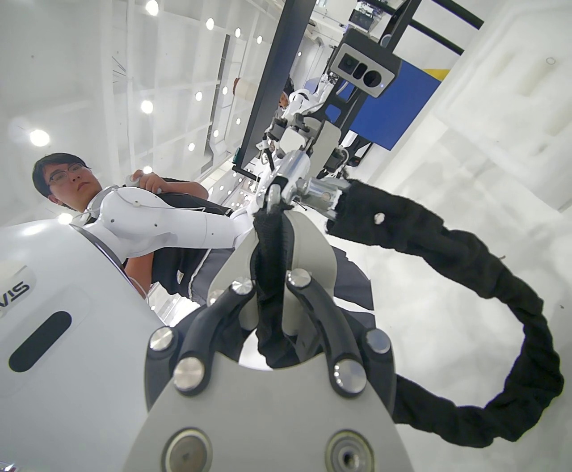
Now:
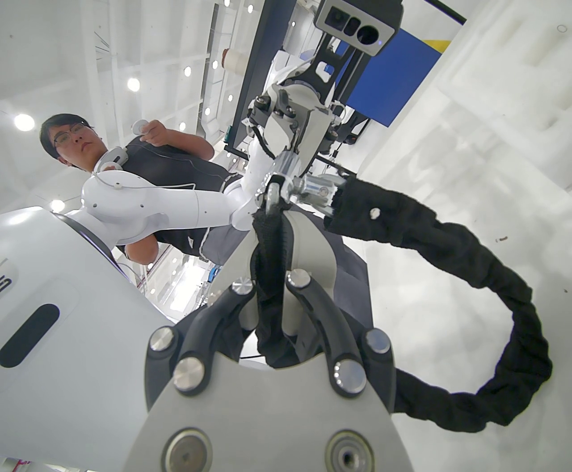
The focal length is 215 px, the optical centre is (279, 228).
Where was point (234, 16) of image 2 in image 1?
[244, 46]
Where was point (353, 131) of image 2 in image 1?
[356, 154]
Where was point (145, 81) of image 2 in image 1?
[158, 103]
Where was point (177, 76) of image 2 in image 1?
[188, 100]
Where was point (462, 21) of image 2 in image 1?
[459, 52]
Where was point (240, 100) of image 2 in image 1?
[249, 124]
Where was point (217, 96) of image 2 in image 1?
[226, 119]
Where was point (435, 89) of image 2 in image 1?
[433, 117]
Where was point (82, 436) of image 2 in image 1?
[84, 447]
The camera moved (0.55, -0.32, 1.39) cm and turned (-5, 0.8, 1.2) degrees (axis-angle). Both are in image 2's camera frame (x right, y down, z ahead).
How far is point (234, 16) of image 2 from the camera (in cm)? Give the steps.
Match in image 1: (244, 46)
Lens distortion: too large to triangulate
Depth ≈ 468.9 cm
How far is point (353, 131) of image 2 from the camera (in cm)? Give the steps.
Match in image 1: (356, 154)
Lens distortion: small
Without the rotation = (356, 154) rotated by (5, -0.8, -1.2) degrees = (353, 131)
Disparity in x = 353 - 353 = 0 px, too small to triangulate
Depth ≈ 224.0 cm
